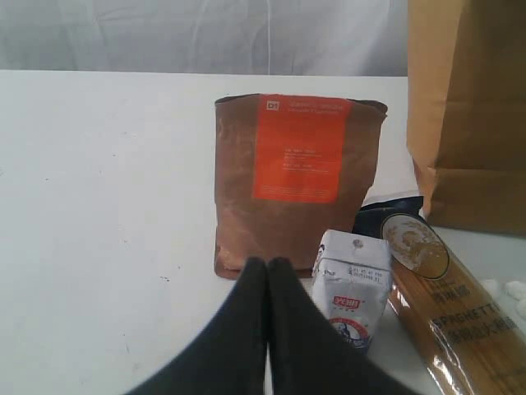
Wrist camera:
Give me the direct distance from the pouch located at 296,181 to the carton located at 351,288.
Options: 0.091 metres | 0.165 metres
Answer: 0.091 metres
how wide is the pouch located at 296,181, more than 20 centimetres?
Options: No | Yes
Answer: No
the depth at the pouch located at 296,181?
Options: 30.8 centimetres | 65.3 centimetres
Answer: 30.8 centimetres
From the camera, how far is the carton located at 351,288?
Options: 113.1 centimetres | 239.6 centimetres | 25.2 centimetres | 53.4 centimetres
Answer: 25.2 centimetres
